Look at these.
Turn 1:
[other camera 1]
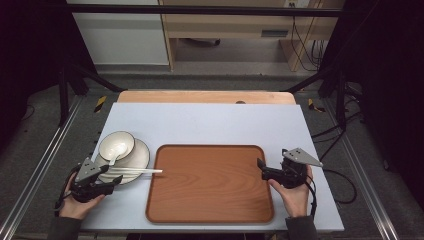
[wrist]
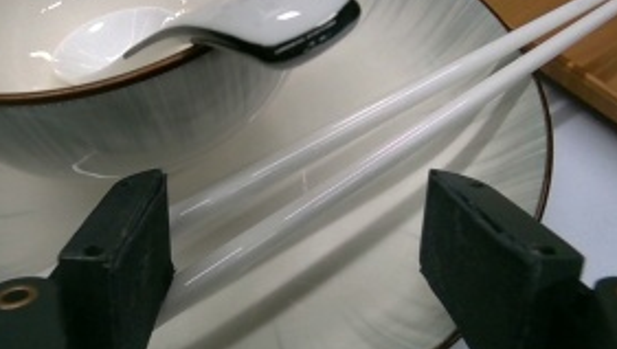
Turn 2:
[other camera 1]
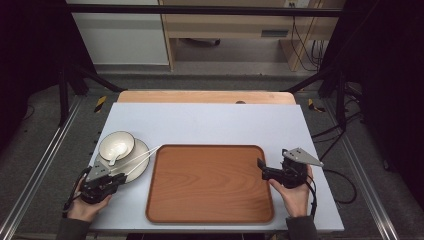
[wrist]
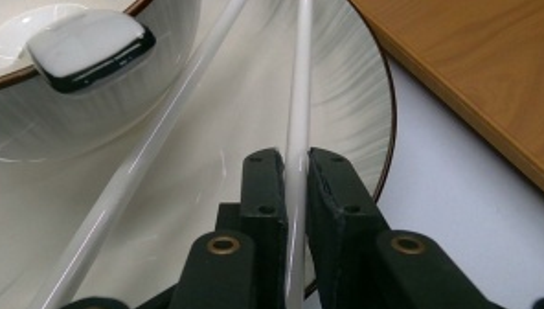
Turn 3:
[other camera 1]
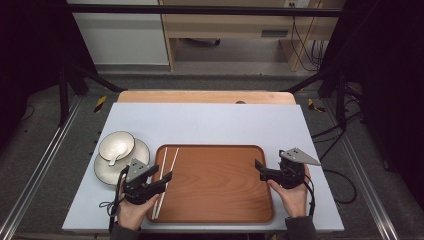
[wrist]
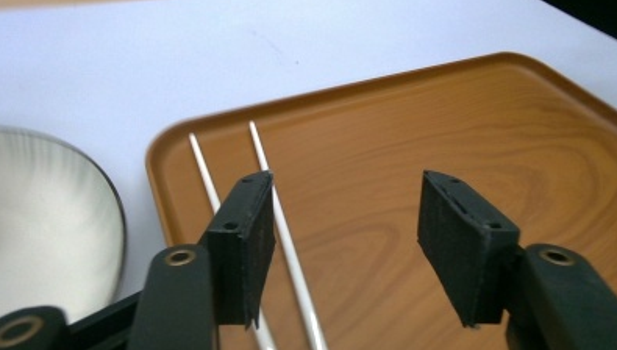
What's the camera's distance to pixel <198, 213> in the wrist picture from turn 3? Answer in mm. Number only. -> 193
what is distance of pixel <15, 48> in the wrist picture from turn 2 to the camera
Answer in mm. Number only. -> 139
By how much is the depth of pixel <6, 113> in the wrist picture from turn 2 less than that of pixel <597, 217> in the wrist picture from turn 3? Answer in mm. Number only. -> 143
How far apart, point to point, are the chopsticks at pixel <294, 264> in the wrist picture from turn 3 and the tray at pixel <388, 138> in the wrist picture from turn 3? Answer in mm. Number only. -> 125
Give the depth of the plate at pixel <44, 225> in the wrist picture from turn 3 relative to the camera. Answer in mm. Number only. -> 173
